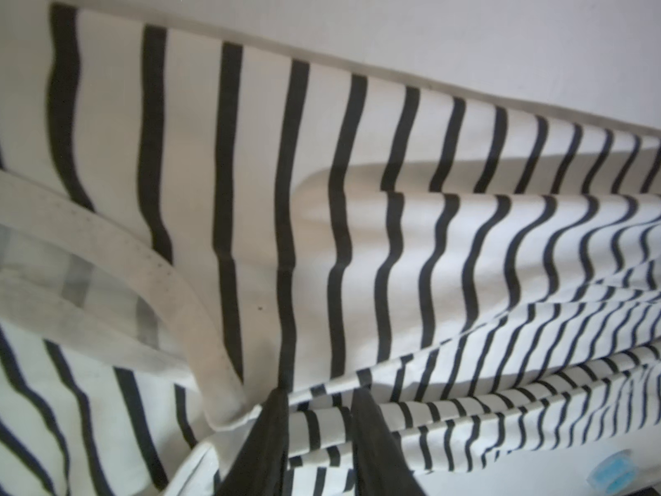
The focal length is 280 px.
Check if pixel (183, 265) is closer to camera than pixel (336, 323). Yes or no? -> yes
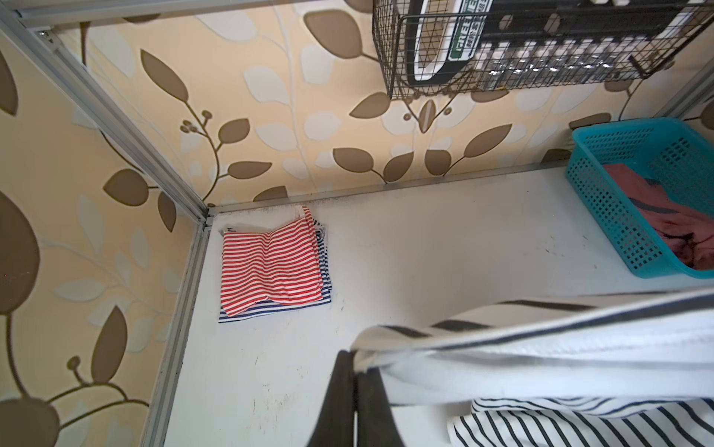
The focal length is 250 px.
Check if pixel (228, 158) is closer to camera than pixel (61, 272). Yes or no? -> no
